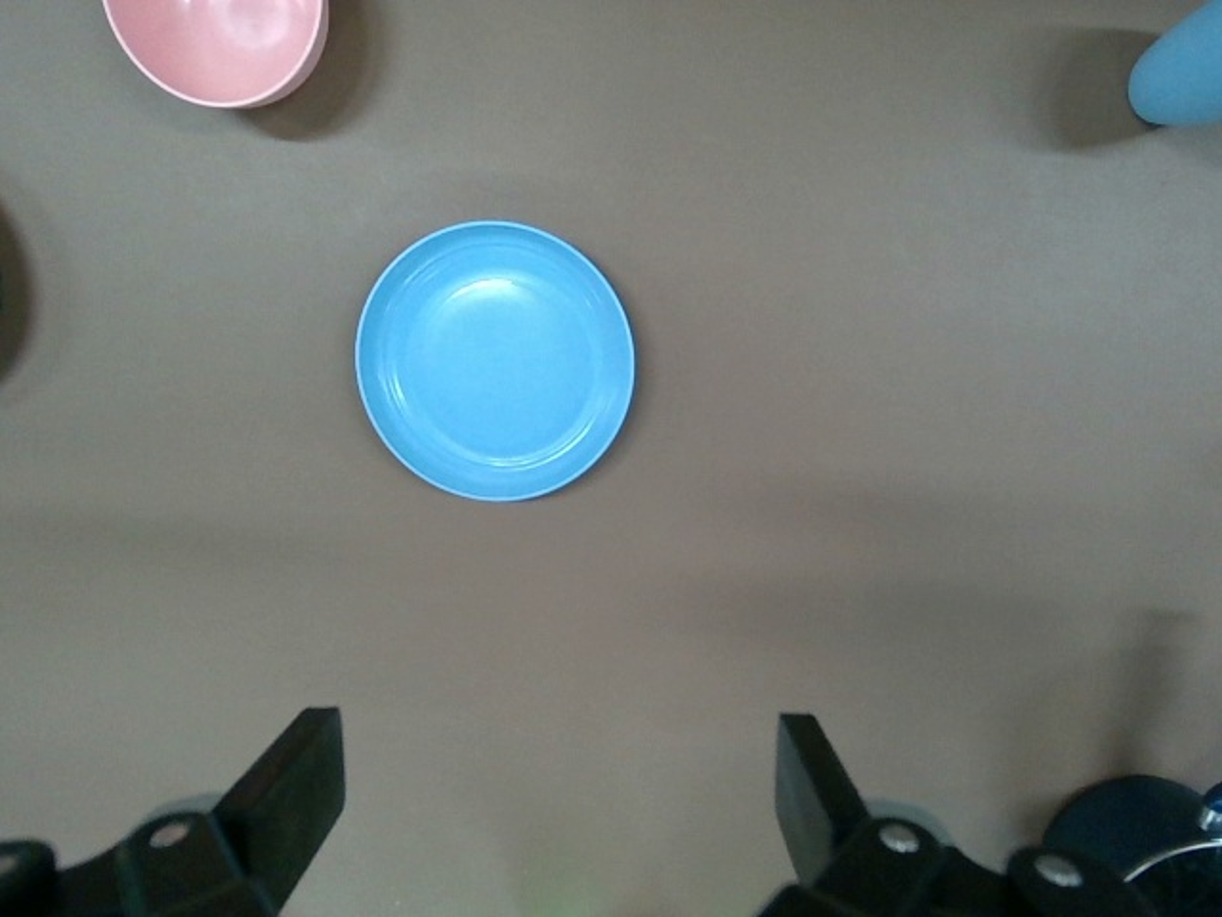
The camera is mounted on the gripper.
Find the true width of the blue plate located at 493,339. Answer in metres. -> The width across the blue plate located at 493,339 works out to 0.200 m.
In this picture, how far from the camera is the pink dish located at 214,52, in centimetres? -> The range from the camera to the pink dish located at 214,52 is 49.0 cm.
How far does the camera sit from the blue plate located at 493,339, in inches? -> The blue plate located at 493,339 has a depth from the camera of 21.3 in.
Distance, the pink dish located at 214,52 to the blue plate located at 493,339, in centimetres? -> distance from the pink dish located at 214,52 to the blue plate located at 493,339 is roughly 26.2 cm
